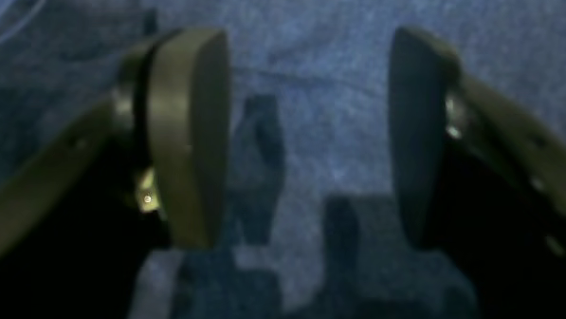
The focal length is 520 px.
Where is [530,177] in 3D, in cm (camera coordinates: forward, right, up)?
(6.7, 3.3, -0.2)

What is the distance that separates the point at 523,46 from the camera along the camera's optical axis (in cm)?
13.4

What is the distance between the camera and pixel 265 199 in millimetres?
157

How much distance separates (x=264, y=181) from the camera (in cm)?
15.7

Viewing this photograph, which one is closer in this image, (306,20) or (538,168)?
(538,168)

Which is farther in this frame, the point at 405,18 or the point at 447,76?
the point at 405,18

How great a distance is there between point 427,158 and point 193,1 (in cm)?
9.3

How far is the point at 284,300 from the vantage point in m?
0.155

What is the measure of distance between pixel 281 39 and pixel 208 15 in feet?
0.075

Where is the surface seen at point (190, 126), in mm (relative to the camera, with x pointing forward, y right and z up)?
(84, -14, 5)

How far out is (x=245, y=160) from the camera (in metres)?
0.158

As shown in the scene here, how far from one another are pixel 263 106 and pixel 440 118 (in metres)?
0.079

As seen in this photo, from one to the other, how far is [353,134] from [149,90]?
3.03 inches

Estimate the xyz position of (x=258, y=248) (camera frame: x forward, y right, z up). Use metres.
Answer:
(0.157, -0.006, -0.025)

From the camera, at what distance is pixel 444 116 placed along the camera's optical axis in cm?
8.2

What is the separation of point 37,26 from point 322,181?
8.3 centimetres

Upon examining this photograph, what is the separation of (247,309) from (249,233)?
0.021m

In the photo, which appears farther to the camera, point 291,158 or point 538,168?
point 291,158

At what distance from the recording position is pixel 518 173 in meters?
0.069

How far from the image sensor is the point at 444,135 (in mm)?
82

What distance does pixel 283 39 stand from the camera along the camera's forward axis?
0.153 m
